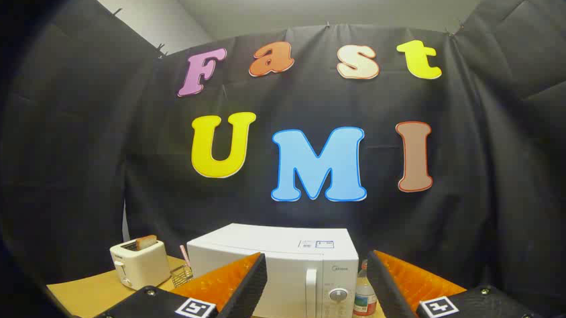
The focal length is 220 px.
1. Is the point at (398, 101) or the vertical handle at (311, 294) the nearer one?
The vertical handle at (311, 294)
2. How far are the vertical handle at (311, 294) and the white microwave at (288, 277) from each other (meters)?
About 0.065 meters
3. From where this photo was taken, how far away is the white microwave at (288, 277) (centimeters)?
About 39.3 centimeters
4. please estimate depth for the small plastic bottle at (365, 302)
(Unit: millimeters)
About 368 millimeters
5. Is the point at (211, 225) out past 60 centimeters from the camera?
Yes
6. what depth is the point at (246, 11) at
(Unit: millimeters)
About 1763 millimeters
